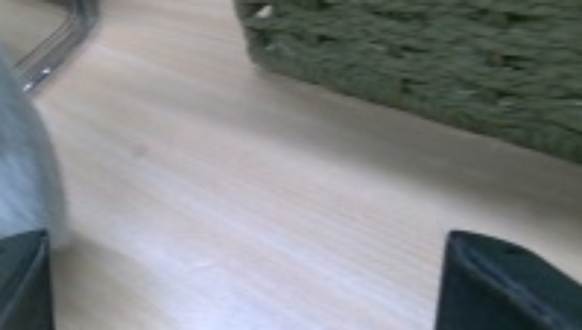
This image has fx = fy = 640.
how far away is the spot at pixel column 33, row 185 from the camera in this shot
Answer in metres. 0.157m
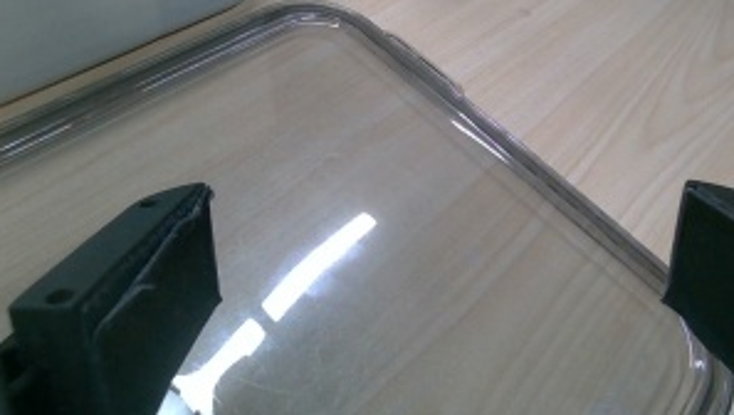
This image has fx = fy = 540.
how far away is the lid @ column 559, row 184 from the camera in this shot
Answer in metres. 0.186m
